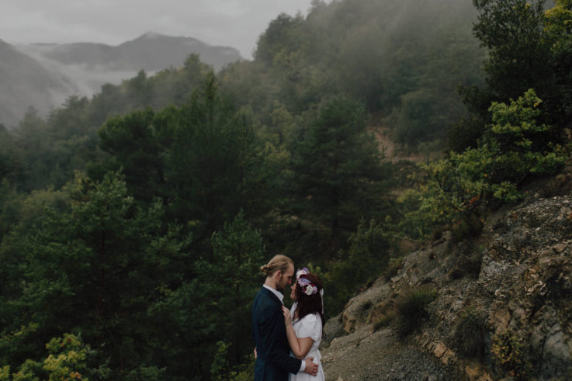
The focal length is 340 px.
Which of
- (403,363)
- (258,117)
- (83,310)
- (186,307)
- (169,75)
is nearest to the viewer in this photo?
(403,363)

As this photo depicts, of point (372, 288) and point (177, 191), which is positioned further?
point (177, 191)

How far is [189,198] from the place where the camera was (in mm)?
18577

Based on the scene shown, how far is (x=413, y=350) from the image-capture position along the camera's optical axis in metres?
5.83

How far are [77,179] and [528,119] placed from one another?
41403mm

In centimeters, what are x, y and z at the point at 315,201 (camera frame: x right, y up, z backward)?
(187, -69, -2117)

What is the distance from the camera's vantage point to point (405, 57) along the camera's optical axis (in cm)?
3957

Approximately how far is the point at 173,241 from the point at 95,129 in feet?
186

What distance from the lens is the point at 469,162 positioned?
25.5 ft

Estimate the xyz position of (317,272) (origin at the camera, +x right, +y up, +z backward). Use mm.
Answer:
(1598, -4122, -16764)

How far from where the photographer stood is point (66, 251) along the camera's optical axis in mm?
10209

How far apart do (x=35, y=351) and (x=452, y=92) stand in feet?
106

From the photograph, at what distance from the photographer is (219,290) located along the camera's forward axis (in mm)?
13704

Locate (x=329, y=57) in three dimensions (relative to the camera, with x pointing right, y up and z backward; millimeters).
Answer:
(6916, 21071, -53333)

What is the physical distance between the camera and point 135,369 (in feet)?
34.1

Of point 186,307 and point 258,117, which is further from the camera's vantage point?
point 258,117

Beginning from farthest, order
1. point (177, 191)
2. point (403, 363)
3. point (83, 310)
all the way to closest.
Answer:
point (177, 191)
point (83, 310)
point (403, 363)

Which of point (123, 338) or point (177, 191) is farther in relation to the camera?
point (177, 191)

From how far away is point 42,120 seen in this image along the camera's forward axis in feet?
241

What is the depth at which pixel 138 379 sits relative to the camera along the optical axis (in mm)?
10494

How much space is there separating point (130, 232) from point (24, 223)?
1272 inches

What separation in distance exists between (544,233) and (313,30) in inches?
2757

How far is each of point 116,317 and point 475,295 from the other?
10456 mm
